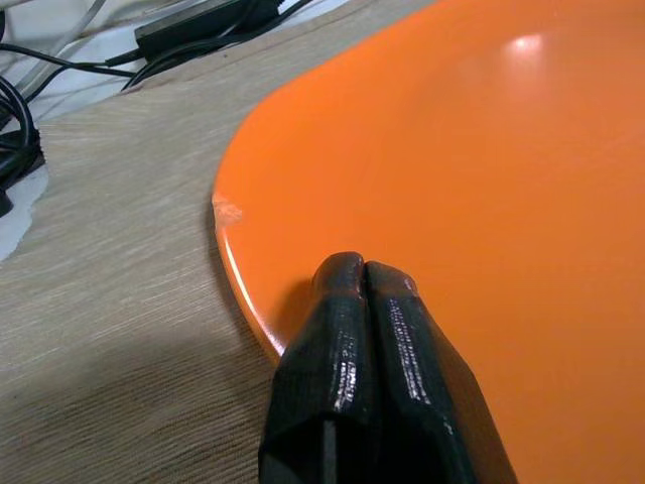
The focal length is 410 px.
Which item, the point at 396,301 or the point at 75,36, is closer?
the point at 396,301

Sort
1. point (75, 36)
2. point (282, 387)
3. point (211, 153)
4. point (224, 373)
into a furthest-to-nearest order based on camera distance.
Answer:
point (75, 36) > point (211, 153) > point (224, 373) > point (282, 387)

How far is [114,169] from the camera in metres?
0.237

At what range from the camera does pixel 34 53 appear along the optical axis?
1.225 feet

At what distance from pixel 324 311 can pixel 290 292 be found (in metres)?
0.051

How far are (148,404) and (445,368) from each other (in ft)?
0.275

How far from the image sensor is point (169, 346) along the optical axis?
12.1 cm

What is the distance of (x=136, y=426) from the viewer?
0.345ft

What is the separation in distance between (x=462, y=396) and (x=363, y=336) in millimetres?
17

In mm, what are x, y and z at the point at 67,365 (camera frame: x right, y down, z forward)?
(-85, 39, 131)

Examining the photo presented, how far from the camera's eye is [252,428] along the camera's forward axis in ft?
0.320

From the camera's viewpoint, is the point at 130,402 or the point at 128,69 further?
the point at 128,69

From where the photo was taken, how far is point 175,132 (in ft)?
0.827

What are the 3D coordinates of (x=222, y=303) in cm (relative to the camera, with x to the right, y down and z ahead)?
(-3.4, 1.8, 12.7)

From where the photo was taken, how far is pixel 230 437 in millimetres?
97

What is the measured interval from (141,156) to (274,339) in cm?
17.9

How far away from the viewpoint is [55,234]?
0.204 meters

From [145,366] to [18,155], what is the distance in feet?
0.779

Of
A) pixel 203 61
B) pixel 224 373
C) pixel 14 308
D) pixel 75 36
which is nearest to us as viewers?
pixel 224 373

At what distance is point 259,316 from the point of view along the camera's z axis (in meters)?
0.117

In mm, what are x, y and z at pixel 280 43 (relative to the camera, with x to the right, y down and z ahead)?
(-40, -159, 321)

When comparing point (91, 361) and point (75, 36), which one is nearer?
point (91, 361)

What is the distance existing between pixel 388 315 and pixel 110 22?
46.0cm
